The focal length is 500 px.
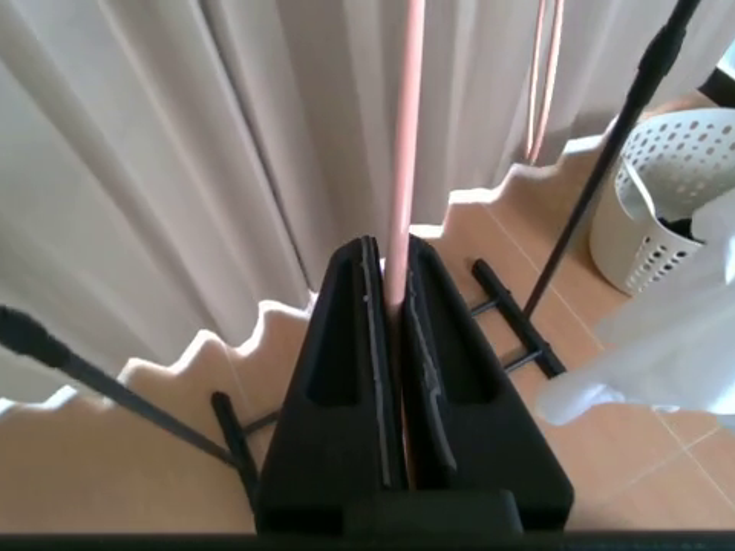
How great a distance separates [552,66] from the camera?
3.745 feet

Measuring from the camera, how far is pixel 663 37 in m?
0.549

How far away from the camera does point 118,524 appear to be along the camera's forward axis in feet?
3.616

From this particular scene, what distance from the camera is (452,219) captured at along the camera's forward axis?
57.02 inches

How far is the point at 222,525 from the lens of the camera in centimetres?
108.6

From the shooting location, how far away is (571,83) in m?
1.221

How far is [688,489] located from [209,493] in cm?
105.2

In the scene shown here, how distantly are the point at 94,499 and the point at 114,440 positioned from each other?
0.138m

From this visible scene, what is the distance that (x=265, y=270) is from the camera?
3.878ft

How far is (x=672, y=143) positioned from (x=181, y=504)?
1.457m

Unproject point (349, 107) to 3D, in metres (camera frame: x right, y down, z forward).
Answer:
(-0.033, -0.310, 0.919)

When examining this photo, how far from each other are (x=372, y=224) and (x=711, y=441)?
906 mm

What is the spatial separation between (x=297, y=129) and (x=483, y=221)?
0.700m

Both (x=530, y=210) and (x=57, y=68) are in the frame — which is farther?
(x=530, y=210)

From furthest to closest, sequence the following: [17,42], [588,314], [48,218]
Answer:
[588,314], [48,218], [17,42]

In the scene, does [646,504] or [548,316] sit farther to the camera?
[548,316]

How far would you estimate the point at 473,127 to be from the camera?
123.4cm

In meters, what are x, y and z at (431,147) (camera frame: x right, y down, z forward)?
(0.144, -0.292, 1.144)

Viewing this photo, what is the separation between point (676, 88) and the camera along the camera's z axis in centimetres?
153.1

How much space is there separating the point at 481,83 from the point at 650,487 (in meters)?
0.953

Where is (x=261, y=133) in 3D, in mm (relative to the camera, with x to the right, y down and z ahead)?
(-177, -236, 822)

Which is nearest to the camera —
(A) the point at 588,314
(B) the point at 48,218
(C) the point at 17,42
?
(C) the point at 17,42

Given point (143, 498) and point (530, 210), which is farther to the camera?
point (530, 210)
